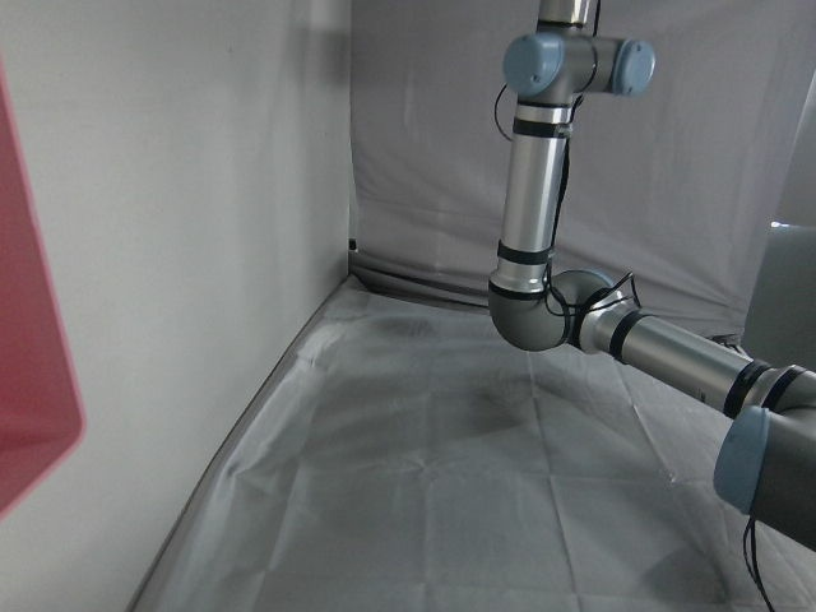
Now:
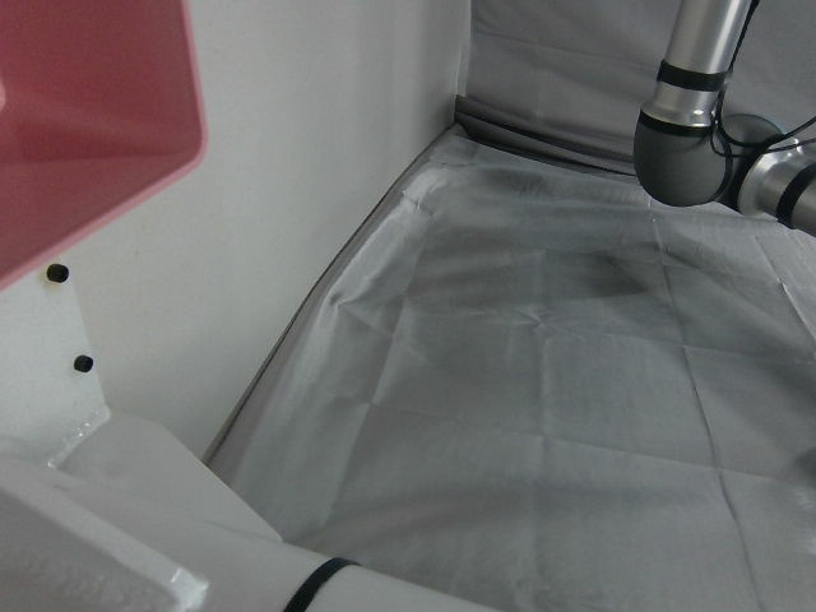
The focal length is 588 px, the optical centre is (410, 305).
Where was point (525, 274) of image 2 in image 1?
[412, 420]
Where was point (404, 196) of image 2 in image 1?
[299, 357]
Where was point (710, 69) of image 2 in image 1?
[536, 248]
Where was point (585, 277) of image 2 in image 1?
[465, 417]
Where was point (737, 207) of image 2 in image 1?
[581, 347]
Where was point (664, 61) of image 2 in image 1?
[500, 242]
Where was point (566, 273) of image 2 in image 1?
[448, 415]
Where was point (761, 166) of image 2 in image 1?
[593, 314]
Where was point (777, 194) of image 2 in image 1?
[608, 337]
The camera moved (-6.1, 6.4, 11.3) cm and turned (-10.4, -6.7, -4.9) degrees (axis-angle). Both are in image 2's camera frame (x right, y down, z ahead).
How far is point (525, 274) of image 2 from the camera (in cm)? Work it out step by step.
Same point in image 1: (412, 420)
Lens distortion: small
Corrected for the turn = (412, 420) rotated by (10.4, 6.7, 4.9) degrees = (475, 315)
Shift in x = 475 - 525 = -50 px
Pixels from centre = 475 - 410 = 65 px
Depth = (focal length * move right - pixels from centre * move ahead) / shift = (588 * (-6.1) - 65 * 11.3) / (-50) = (-3586.8 - 734.5) / (-50) = -4321.3 / (-50) = 86.4 cm
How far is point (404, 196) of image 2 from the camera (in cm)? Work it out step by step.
Same point in image 1: (299, 357)
Lens distortion: small
Corrected for the turn = (299, 357) rotated by (10.4, 6.7, 4.9) degrees = (370, 243)
Shift in y = 243 - 196 = 47 px
Pixels from centre = 243 - 305 = -62 px
Depth = (focal length * move down - pixels from centre * move ahead) / shift = (588 * 6.4 - (-62) * 11.3) / 47 = (3763.2 - (-700.6)) / 47 = 4463.8 / 47 = 95.0 cm
